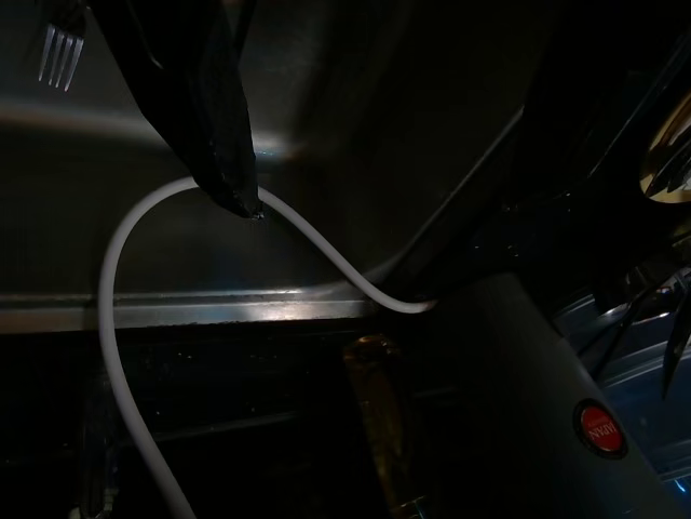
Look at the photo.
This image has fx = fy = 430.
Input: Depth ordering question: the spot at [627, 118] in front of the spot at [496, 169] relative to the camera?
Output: yes
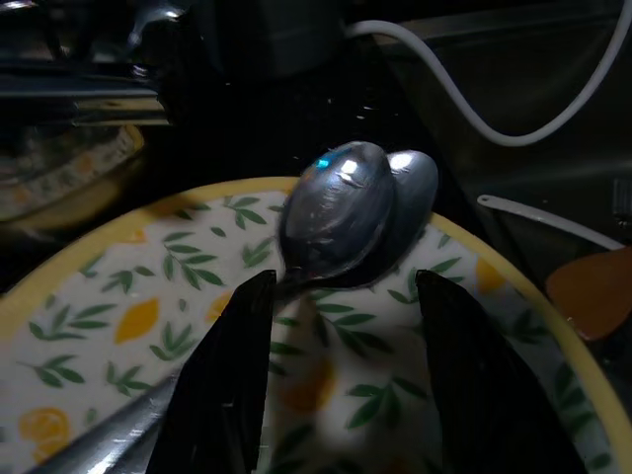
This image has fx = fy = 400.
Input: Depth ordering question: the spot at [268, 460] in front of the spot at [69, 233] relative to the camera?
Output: yes
